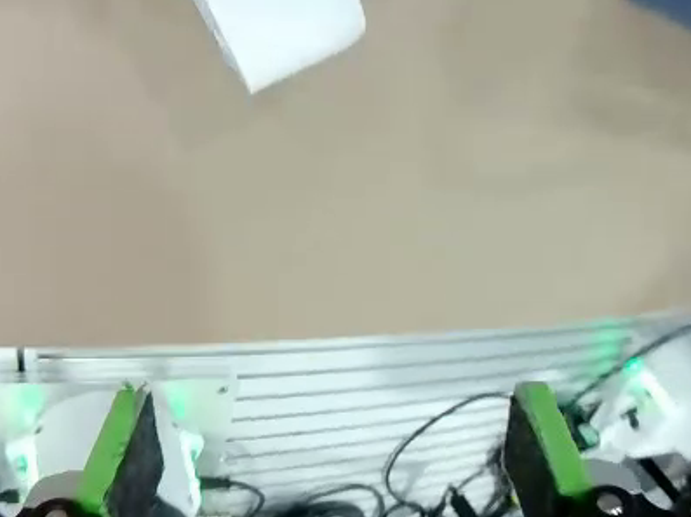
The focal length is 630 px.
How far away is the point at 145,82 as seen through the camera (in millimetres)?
257

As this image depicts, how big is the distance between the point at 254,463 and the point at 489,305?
36.5 cm

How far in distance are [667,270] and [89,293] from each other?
464 mm

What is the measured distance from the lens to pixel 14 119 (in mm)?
242

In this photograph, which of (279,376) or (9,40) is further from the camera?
(279,376)

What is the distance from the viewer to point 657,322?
0.84m

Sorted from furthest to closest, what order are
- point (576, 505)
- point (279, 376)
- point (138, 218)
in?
point (279, 376), point (138, 218), point (576, 505)

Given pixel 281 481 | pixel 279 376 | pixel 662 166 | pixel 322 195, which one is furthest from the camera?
pixel 281 481

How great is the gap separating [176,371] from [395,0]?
39.1cm

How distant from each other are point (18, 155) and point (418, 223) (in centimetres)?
22.0

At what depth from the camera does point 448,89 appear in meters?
0.32

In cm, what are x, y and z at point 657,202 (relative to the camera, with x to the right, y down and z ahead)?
(24.3, -4.1, 45.0)

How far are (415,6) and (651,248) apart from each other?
312 millimetres

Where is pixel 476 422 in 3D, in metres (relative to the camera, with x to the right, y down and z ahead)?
(0.170, 0.212, 0.788)

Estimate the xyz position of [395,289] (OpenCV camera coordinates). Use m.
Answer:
(0.031, 0.019, 0.385)

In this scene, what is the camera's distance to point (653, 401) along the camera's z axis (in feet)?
2.76

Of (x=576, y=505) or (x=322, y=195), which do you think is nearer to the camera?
(x=576, y=505)

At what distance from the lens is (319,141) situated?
30.9 centimetres

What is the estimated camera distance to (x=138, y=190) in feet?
0.93

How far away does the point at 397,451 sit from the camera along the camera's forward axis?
2.480 ft

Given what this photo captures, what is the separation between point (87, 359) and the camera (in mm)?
503

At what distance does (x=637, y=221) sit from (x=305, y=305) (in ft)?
0.88
